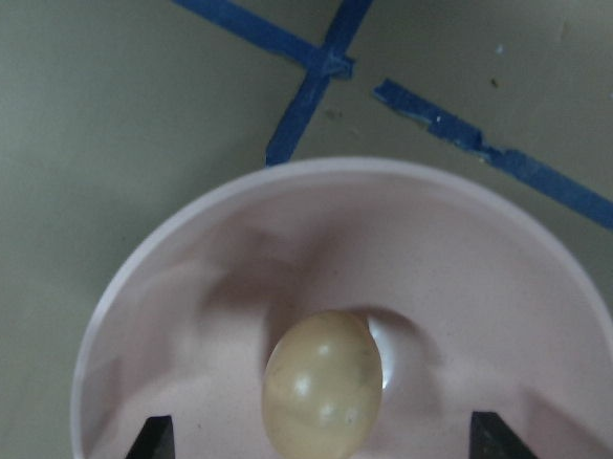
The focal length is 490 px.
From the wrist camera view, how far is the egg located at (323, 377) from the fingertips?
about 1.6 cm
